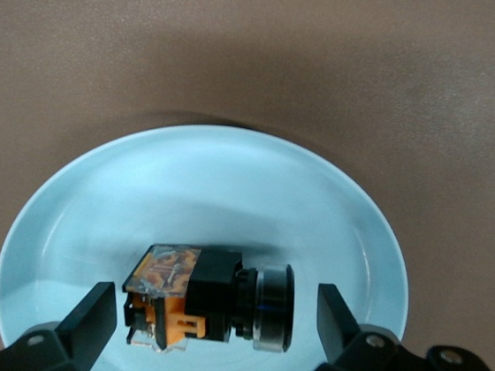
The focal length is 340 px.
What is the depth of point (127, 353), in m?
0.181
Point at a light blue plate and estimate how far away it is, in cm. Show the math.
Location: (244, 190)
Edge pixels: (1, 253), (400, 253)
Span in pixels = 400 − 1 = 399 px
Actual span ≈ 17.1 cm
Distance = focal length × actual span ÷ span in pixels = 340 × 17.1 ÷ 399 = 14.6 cm
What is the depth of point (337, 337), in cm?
12.1
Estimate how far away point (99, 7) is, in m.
0.134
